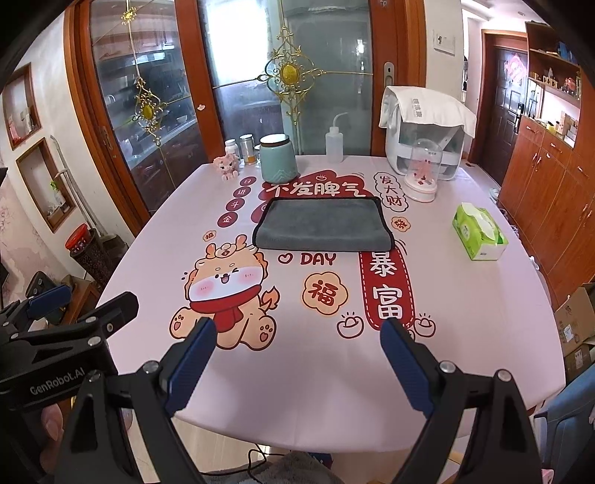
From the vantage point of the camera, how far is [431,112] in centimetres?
47.6

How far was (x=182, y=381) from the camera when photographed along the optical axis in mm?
72

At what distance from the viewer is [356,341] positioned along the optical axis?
13.18 inches

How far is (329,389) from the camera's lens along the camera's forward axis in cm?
28.7

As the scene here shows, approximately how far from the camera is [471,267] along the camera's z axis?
1.311ft

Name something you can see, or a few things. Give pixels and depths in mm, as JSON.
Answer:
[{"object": "cartoon dragon", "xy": [227, 290], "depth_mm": 422}, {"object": "green tissue box", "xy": [480, 233], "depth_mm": 377}, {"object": "teal jar", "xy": [278, 158], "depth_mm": 613}, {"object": "domed ornament", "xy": [422, 175], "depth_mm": 540}]

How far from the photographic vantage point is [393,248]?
43.9 cm

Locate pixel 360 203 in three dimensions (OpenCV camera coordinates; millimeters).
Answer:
(158, -133, 554)

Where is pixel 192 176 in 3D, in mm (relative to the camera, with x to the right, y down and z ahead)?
(-429, -322, 814)

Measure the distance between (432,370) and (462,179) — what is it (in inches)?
34.52

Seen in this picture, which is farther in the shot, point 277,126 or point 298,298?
point 277,126

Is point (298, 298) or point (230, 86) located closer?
point (298, 298)

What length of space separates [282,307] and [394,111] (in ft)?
1.981

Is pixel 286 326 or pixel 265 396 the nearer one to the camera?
pixel 265 396

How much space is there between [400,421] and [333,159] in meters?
0.775

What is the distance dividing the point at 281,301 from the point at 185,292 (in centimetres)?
20.6

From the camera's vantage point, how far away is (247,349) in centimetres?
34.0

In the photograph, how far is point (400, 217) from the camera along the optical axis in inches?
20.77
